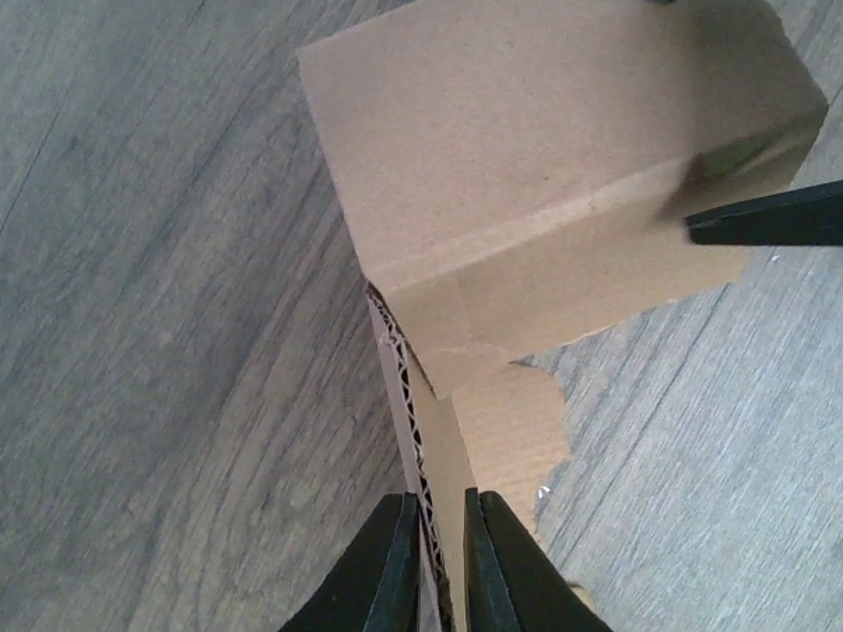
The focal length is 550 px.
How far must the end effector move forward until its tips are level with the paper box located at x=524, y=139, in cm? 4.8 cm.
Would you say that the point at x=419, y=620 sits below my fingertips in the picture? Yes.
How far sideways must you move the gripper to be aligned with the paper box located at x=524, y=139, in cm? Right 1.7 cm.
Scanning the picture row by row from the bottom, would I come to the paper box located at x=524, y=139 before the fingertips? No.
